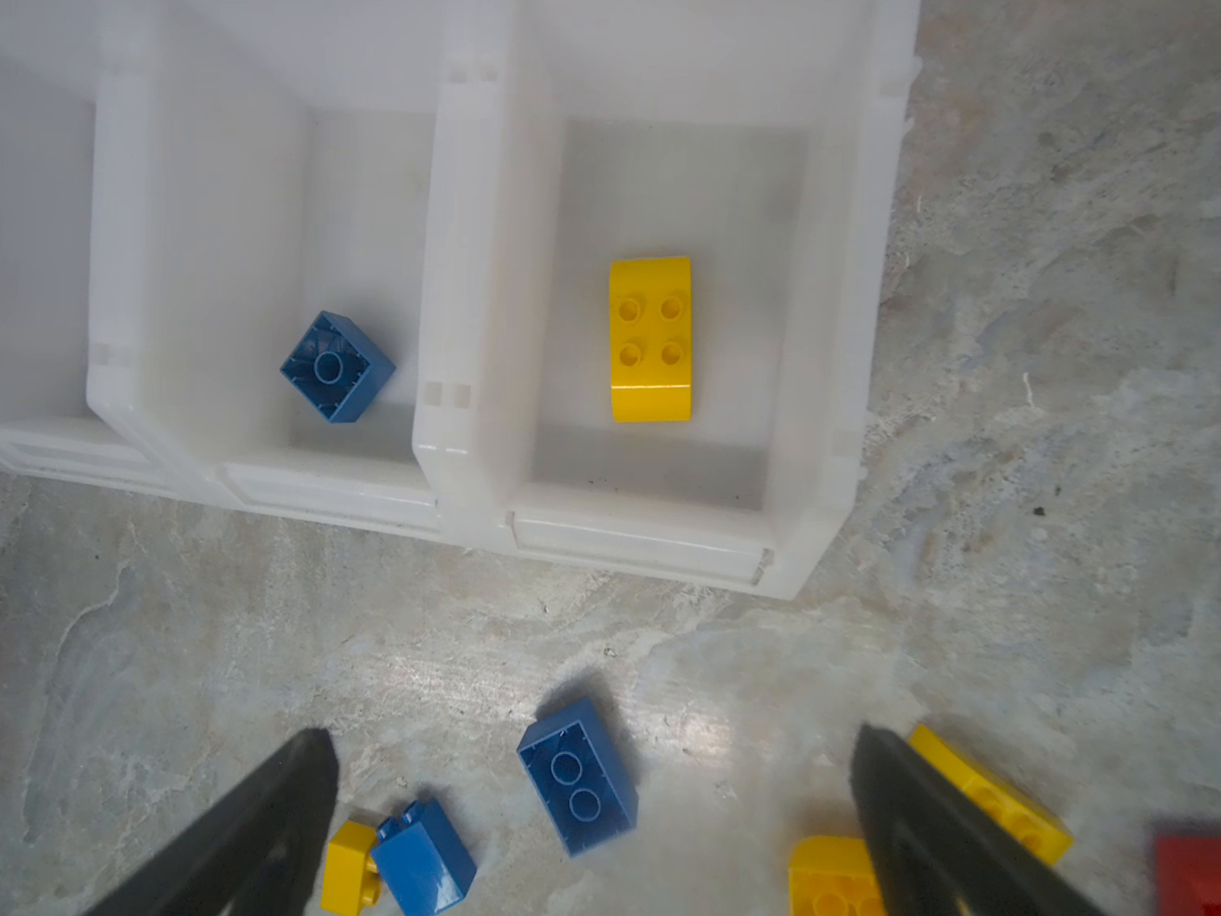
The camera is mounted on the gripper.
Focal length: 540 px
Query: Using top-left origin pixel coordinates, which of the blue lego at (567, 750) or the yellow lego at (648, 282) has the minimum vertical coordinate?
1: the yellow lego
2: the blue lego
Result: 1: the yellow lego
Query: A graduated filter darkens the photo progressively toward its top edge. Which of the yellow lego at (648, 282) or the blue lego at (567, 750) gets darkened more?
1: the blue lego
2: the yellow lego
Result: 2: the yellow lego
